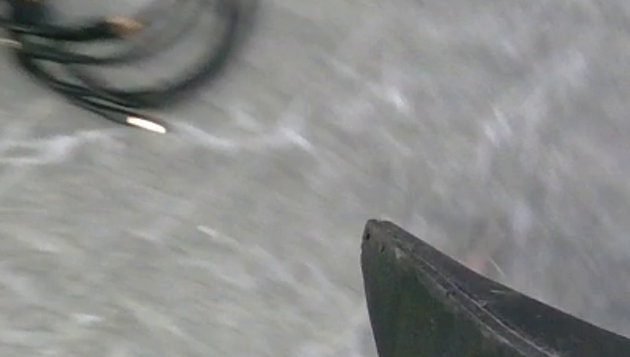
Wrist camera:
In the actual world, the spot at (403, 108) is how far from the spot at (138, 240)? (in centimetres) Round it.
18 cm
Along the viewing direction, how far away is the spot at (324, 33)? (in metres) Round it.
0.44 m
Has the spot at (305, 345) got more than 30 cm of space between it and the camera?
Yes
